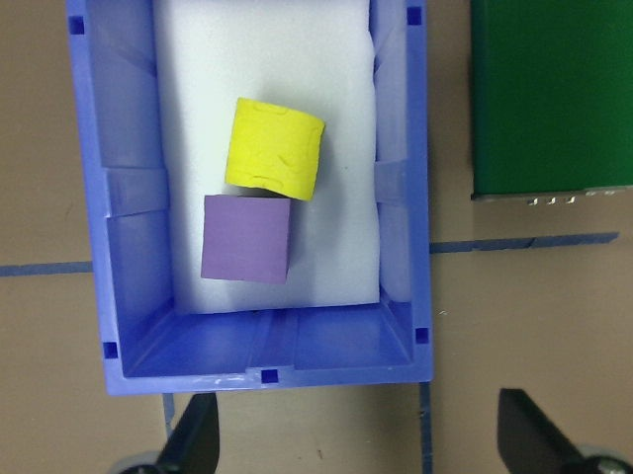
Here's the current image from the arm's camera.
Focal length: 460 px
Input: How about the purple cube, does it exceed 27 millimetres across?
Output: Yes.
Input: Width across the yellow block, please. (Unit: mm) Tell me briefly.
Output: 60 millimetres, roughly.
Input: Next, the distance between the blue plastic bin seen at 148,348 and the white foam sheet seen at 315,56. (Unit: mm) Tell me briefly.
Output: Estimated: 250 millimetres.
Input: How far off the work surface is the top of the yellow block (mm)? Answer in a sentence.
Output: It reaches 91 millimetres.
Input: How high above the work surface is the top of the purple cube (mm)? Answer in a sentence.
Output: Its top is 93 millimetres up.
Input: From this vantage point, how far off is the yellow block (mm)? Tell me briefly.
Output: 308 millimetres, roughly.
